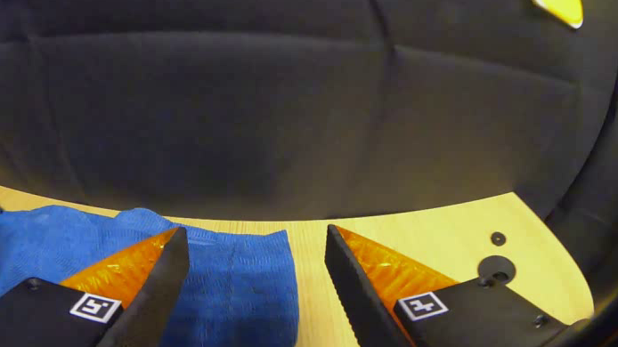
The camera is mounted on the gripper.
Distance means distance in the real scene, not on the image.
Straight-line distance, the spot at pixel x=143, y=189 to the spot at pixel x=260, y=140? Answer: 6.1 inches
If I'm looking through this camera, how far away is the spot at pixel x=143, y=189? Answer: 11.1 inches
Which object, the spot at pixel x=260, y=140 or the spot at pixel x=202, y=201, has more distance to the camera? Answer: the spot at pixel x=202, y=201
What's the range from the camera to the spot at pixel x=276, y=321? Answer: 8.1 inches
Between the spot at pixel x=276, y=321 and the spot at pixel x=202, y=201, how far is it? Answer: 6.7 inches
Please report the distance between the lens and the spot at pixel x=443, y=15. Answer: 7.2 inches
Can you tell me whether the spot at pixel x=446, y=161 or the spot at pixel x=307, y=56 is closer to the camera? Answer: the spot at pixel x=307, y=56
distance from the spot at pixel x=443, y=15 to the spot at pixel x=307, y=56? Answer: 4.9 inches
